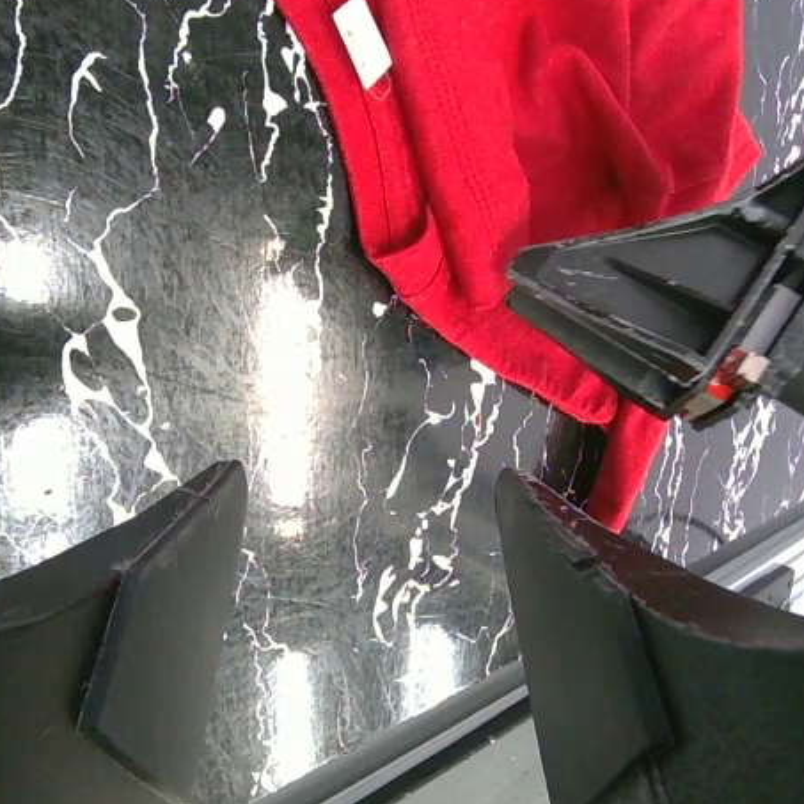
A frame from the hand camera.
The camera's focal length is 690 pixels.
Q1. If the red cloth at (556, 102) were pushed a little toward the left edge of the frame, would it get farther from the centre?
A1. No

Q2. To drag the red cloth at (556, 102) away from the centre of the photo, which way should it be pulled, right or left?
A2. Right

